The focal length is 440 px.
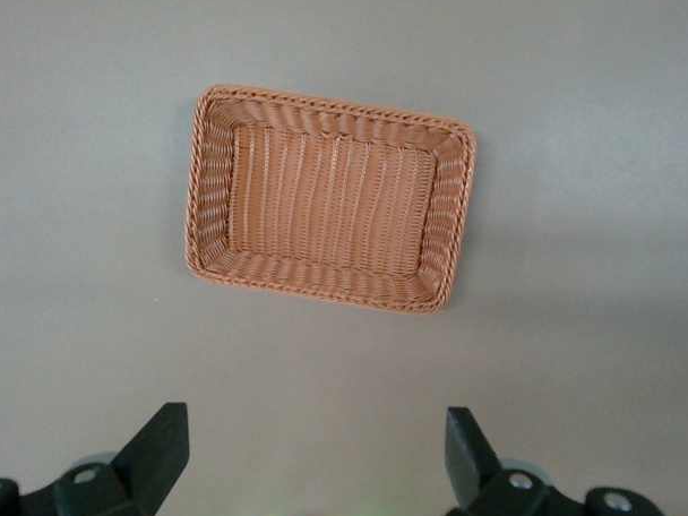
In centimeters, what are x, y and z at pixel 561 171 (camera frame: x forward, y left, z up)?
(59.0, -29.4, 11.7)

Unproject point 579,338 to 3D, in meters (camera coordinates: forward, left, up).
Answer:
(0.627, -0.341, -0.117)

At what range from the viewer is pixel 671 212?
0.594 meters

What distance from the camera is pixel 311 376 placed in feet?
2.137

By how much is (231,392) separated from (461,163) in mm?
464

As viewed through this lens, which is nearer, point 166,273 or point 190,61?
point 190,61

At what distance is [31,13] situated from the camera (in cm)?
57.9

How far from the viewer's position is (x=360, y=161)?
1.943ft

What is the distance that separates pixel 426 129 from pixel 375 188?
104 mm

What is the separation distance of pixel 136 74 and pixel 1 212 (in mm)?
281

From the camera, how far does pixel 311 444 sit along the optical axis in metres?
0.670

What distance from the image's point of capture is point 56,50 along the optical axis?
0.586 m

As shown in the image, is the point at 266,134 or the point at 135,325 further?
the point at 135,325

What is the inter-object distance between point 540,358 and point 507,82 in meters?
0.388

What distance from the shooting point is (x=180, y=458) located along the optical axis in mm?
144

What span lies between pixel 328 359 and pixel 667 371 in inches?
19.49

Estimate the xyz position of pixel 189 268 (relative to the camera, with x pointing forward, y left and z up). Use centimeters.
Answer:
(56.9, 20.1, -1.4)

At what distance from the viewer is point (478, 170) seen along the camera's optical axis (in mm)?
593

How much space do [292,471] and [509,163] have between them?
0.560 m

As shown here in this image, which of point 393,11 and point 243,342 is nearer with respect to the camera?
point 393,11

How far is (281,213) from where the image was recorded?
60.9 cm
